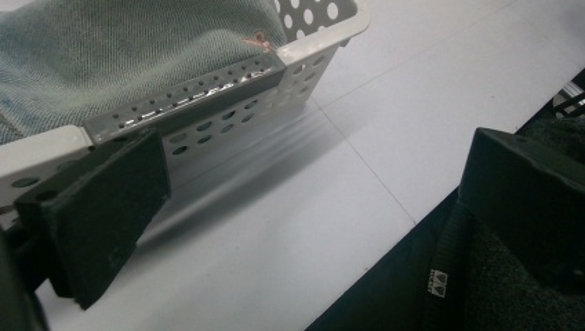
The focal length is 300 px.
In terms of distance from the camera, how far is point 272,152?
203mm

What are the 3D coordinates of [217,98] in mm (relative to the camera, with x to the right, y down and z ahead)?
(-29, -26, 115)

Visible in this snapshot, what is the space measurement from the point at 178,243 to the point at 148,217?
0.313 ft

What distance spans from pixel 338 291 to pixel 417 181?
10.0 cm

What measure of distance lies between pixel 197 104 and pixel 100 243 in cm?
6.2

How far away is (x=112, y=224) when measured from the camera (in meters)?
0.066

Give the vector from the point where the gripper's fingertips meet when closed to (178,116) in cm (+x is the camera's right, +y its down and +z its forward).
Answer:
(-4.7, -1.3, 0.2)

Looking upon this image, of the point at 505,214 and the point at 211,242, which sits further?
the point at 211,242

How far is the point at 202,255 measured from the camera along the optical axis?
166 millimetres

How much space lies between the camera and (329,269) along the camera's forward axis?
0.583ft

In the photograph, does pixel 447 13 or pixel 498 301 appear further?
pixel 447 13

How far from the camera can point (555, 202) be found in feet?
0.203

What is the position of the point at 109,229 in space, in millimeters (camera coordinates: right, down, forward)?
(-40, 14, 65)

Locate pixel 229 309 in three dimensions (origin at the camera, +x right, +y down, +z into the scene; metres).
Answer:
(-0.033, 0.076, 0.158)

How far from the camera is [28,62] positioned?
0.395ft

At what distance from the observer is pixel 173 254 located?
16.3 cm

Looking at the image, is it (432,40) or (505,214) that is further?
(432,40)

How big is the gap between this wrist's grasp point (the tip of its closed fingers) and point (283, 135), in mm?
104

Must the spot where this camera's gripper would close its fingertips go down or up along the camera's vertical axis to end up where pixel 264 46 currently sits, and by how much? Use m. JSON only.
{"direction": "up", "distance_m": 0.053}

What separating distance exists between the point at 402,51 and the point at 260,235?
0.701 ft

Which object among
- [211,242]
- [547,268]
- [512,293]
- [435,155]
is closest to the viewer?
[547,268]

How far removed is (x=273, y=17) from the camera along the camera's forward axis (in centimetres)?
14.6

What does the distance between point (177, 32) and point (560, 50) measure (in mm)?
415

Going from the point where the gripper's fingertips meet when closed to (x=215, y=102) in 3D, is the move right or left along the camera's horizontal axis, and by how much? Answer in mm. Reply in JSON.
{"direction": "left", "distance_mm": 35}

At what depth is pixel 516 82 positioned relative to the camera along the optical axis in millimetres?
295

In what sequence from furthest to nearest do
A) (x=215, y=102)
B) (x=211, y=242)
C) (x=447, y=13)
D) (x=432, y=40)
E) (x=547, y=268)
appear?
1. (x=447, y=13)
2. (x=432, y=40)
3. (x=211, y=242)
4. (x=215, y=102)
5. (x=547, y=268)

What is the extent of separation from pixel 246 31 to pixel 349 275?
5.74 inches
